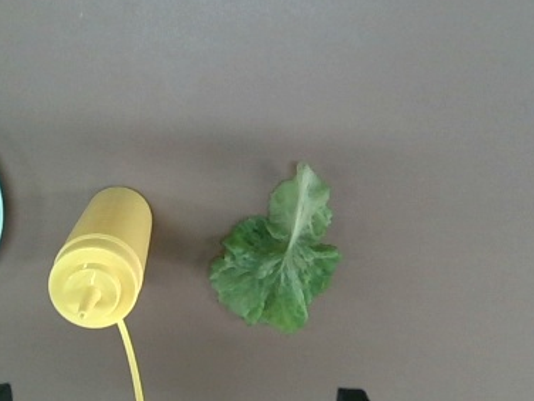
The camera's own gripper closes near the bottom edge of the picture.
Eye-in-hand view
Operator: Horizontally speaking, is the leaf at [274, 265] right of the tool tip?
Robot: Yes
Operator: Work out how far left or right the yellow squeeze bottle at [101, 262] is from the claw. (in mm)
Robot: 66mm left
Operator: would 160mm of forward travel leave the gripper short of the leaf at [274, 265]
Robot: Yes
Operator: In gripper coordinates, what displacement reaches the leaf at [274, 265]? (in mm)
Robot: 71mm right, 46mm down and 366mm forward
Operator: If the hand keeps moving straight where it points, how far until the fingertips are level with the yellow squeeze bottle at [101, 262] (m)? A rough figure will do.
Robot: 0.21m
